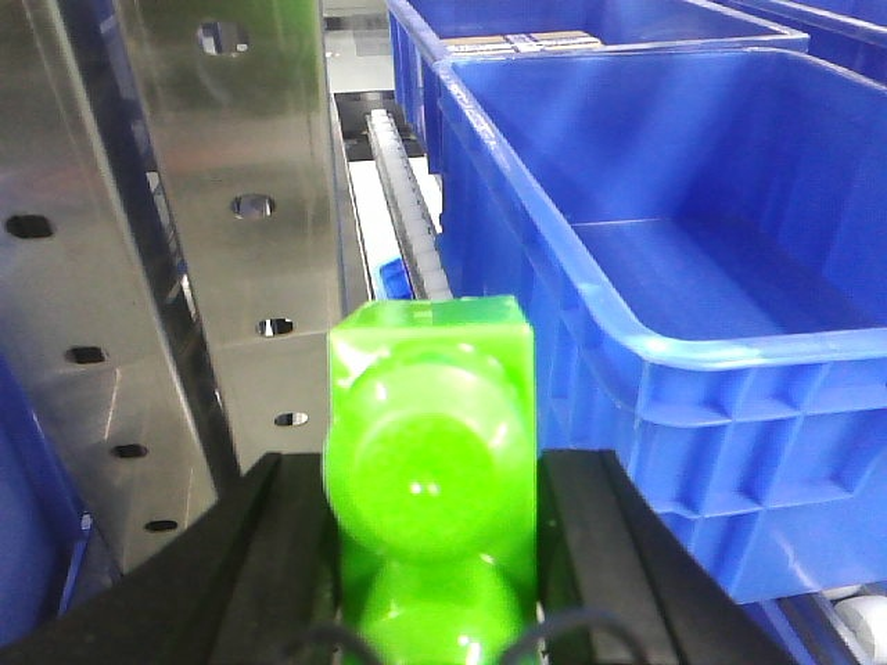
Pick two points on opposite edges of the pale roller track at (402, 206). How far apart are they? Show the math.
Real size ≈ 4.4 cm
Endpoints: (388, 211), (425, 200)
Size in the image = √((425 − 388)² + (211 − 200)²) = 39 px
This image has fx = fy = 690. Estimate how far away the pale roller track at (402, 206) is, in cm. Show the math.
Depth = focal length × real size ÷ size in the image = 690 × 4.4 ÷ 39 = 77.8 cm
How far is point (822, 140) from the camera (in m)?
0.56
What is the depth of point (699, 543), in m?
0.29
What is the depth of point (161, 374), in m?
0.24
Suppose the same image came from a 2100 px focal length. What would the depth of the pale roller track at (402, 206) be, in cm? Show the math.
Depth = focal length × real size ÷ size in the image = 2100 × 4.4 ÷ 39 = 236.9 cm
